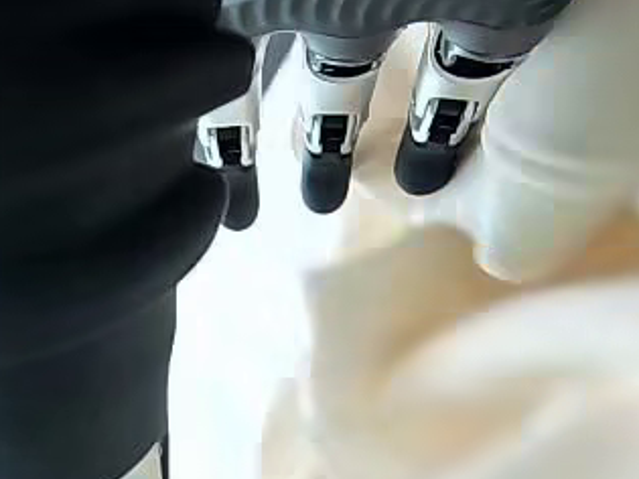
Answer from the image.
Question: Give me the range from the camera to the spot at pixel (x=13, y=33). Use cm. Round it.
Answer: 5 cm

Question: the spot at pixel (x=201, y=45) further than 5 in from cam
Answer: Nope

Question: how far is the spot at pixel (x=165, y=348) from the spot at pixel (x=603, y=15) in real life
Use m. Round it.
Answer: 0.10 m

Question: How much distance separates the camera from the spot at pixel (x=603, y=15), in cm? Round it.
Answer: 12 cm

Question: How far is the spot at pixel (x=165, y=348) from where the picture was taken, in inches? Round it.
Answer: 3 in

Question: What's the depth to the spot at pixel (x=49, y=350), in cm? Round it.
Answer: 6 cm

